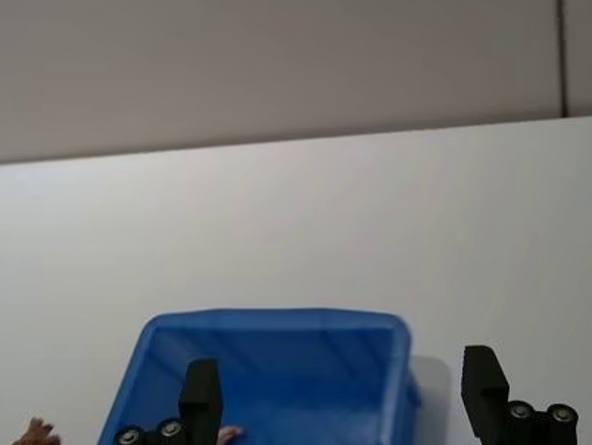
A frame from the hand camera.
Estimate the real-world distance between point (x=492, y=438) and point (x=292, y=196). Roughly is fine. Reply in plain English. I'd say 39 cm.
Estimate the real-world distance between point (x=377, y=370) and point (x=120, y=299). Roughly is fine. Reply in plain English. I'd say 27 cm.
Estimate the real-world distance between point (x=282, y=336) and point (x=161, y=72). Roughly is fine. Reply in plain English. I'd say 32 cm.
Quick one: depth of point (x=161, y=72)? Roughly is fine. Reply in plain English. The depth is 56 cm.
